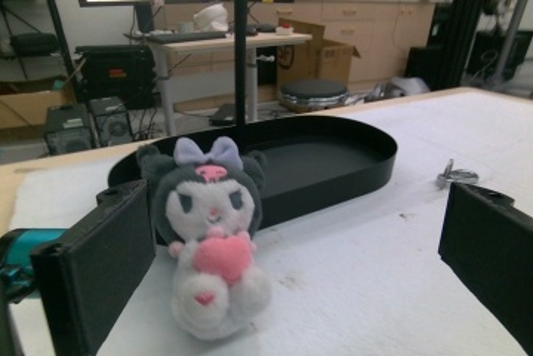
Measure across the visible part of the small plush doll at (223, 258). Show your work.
Physical size ≈ 10.8 cm
Edge pixels: (198, 148), (239, 328)
Size in pixels = √((239 - 198)² + (328 - 148)²) = 185 px
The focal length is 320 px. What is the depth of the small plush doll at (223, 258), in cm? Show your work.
Depth = focal length · physical size / size in pixels = 320 · 10.8 / 185 = 18.7 cm
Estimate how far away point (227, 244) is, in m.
0.16
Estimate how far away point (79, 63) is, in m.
2.33
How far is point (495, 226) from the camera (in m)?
0.07
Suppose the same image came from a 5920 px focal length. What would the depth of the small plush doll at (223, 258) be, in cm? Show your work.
Depth = focal length · physical size / size in pixels = 5920 · 10.8 / 185 = 345.6 cm
